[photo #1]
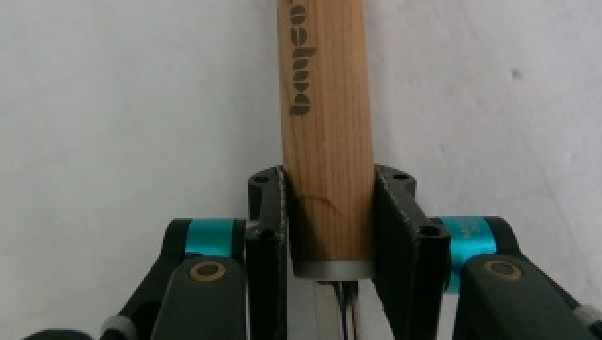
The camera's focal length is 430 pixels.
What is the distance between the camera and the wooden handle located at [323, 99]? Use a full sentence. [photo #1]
The distance from the camera to the wooden handle located at [323, 99] is 87mm.
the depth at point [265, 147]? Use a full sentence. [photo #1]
As far as I can tell, point [265, 147] is 117mm from the camera.
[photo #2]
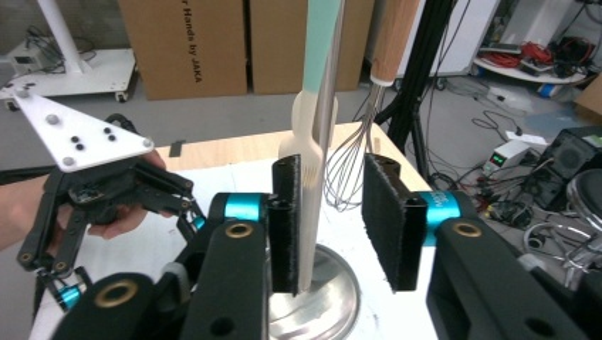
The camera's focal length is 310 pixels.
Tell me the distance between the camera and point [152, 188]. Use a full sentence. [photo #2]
Point [152, 188] is at a depth of 283mm.
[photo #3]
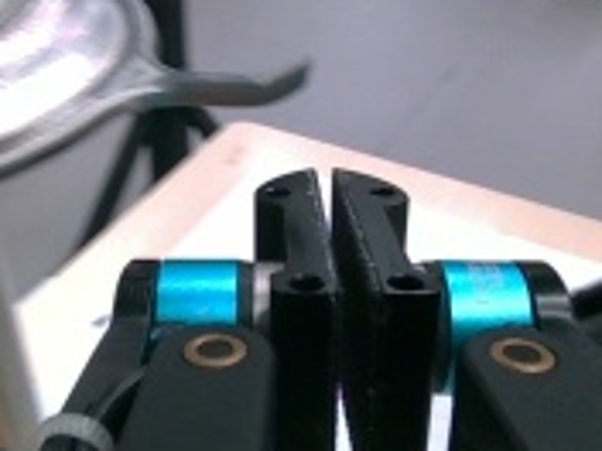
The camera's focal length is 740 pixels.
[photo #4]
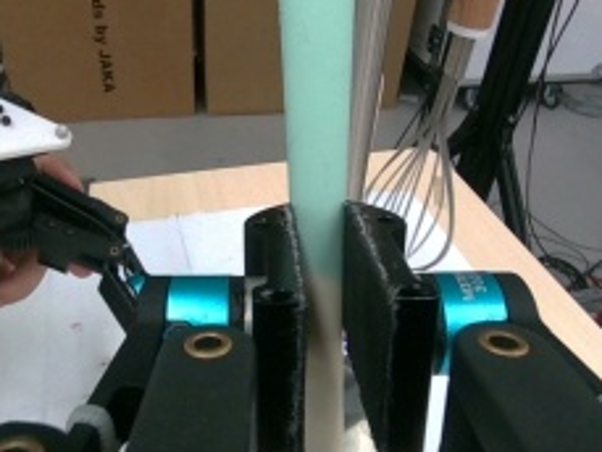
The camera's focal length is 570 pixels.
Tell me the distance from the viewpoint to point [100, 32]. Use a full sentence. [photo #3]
In camera coordinates, point [100, 32] has a depth of 116mm.
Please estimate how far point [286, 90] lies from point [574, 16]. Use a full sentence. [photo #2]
The straight-line distance between point [286, 90] and point [574, 16] is 2760mm.
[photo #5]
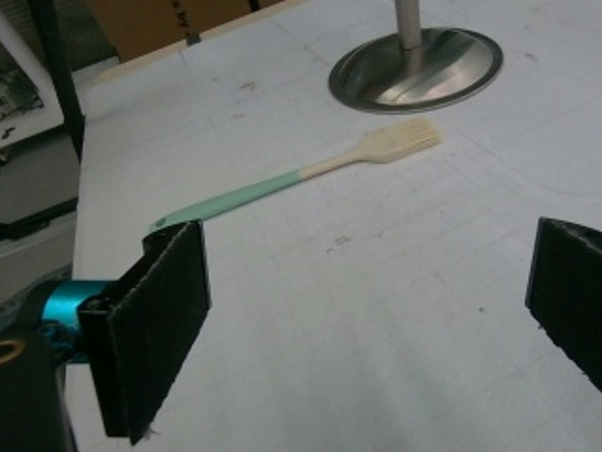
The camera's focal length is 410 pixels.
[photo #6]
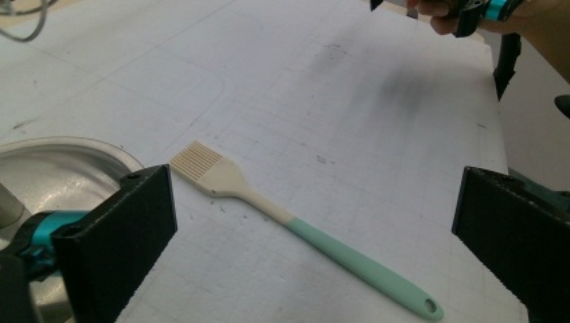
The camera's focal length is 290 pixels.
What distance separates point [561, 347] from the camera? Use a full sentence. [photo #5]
Relative to the camera, point [561, 347] sits at a depth of 86mm.
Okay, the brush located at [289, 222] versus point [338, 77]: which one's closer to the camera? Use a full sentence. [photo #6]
Comparing how far the brush located at [289, 222] and point [338, 77] are from the camera, the nearer is the brush located at [289, 222].
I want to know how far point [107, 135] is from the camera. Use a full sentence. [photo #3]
From where the picture was taken, point [107, 135] is about 2033mm away.
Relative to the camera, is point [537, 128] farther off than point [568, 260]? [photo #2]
Yes.
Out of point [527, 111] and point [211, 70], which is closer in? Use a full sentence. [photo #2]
Of point [527, 111] and point [211, 70], the shallower in depth is point [211, 70].
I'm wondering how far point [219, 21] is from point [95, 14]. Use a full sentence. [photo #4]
Taking depth into account, point [95, 14] and point [219, 21] are 391mm apart.
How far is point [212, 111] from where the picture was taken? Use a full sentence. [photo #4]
In camera coordinates, point [212, 111] has a depth of 2068mm.
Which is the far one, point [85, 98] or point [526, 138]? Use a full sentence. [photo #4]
In terms of distance to the camera, between point [85, 98] and point [526, 138] the larger belongs to point [526, 138].
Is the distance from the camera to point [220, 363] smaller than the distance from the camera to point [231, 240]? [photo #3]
Yes.
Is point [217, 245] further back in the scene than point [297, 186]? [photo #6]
No.
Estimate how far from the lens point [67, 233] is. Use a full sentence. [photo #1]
The camera sees point [67, 233] at a depth of 117mm.
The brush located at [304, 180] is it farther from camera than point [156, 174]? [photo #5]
No.
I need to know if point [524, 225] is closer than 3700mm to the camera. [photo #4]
Yes.
